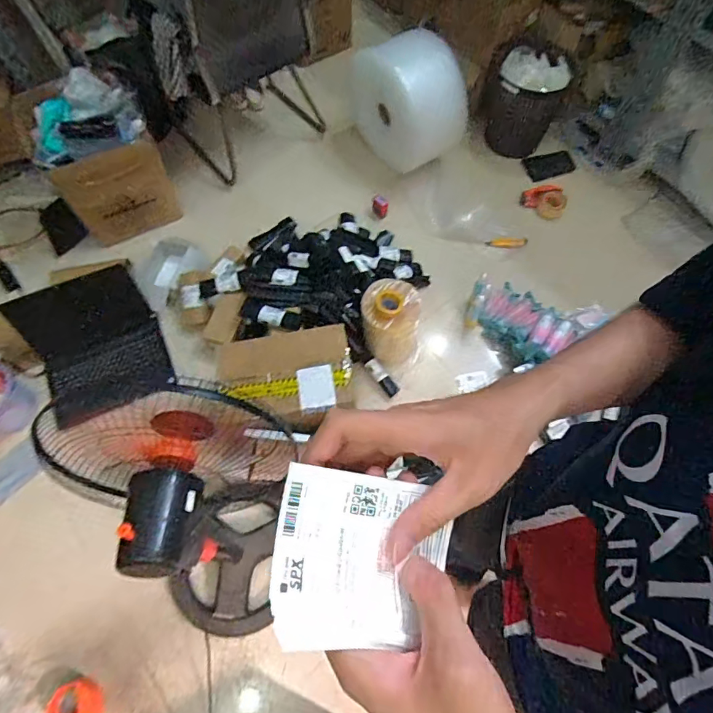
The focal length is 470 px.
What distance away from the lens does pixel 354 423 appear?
290 mm

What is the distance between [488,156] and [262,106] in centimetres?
110.8

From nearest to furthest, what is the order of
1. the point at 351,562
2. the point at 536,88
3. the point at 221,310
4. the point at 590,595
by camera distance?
the point at 351,562, the point at 590,595, the point at 221,310, the point at 536,88

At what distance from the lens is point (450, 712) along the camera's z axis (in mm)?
234

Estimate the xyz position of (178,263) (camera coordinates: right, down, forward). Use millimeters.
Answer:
(-662, -358, 1796)

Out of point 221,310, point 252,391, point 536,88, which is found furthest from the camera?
point 536,88

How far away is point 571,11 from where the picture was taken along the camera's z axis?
1.855m

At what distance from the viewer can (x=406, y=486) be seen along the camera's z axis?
301 millimetres

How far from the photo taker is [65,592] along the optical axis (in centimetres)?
146.9

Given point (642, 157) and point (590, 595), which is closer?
point (590, 595)

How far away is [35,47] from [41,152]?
37.6 centimetres

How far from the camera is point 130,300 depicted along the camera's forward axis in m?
1.719

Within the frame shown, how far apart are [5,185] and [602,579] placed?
2.412 meters

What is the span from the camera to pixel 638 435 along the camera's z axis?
0.346 metres

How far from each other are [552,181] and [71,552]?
89.95 inches

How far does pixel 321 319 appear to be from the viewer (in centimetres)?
162.6

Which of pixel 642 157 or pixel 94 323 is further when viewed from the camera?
pixel 642 157

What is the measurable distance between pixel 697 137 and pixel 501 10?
0.960 meters

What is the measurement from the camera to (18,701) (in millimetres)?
1393

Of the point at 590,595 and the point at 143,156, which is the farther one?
the point at 143,156

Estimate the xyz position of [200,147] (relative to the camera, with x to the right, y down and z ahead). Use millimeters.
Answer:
(-668, -913, 2020)

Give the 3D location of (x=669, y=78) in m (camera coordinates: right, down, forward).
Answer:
(1.236, -1.100, 1.672)

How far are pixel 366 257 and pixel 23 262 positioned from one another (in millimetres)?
1347
